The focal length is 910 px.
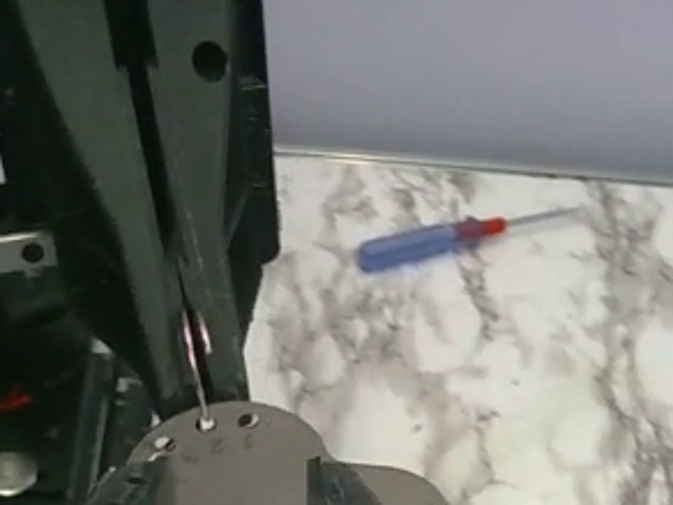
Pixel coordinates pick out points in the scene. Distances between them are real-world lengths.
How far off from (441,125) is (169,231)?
0.642 meters

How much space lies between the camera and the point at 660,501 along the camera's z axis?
0.561 metres

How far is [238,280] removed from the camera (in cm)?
23.8

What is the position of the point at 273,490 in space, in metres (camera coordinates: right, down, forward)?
(-0.013, 0.048, 0.178)

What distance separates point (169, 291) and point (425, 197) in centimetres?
56.8

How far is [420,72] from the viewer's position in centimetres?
77.5

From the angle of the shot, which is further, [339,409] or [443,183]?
[443,183]

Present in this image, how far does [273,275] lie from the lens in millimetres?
656

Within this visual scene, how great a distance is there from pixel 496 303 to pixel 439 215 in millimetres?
96

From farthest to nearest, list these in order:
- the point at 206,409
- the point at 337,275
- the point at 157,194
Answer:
the point at 337,275 > the point at 157,194 > the point at 206,409

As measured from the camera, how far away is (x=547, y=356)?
0.635m

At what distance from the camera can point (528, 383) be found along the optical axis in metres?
0.615

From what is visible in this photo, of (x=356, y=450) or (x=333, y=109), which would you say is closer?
(x=356, y=450)

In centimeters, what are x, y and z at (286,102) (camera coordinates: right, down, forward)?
(-4.3, -12.6, 78.9)

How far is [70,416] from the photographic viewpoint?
1.757 ft

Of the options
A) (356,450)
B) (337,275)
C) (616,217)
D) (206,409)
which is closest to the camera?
(206,409)

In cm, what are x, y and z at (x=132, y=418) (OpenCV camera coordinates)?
(-12.9, 10.5, 55.9)

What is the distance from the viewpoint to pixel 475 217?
2.401ft

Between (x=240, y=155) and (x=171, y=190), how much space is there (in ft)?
0.139

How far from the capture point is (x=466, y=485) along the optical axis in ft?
1.802

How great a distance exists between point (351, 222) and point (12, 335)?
0.953 ft

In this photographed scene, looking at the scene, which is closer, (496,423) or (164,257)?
(164,257)

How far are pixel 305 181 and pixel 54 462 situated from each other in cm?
31.9
